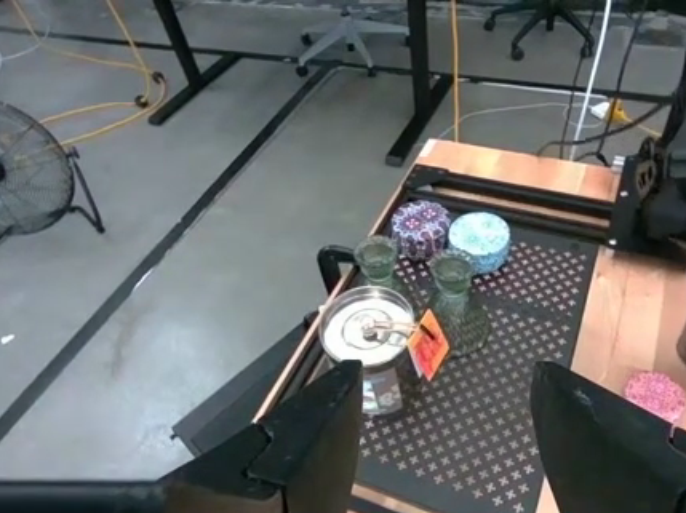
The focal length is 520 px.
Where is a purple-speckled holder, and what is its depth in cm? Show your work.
Location: (419, 221)
Endpoints: (392, 230), (446, 230)
Span in the image = 446 - 392 = 54 px
True span: about 5.7 cm
Distance = focal length * true span / span in the image = 520 * 5.7 / 54 = 54.9 cm
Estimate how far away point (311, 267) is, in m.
1.915
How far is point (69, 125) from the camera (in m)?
2.748
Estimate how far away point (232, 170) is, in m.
2.354
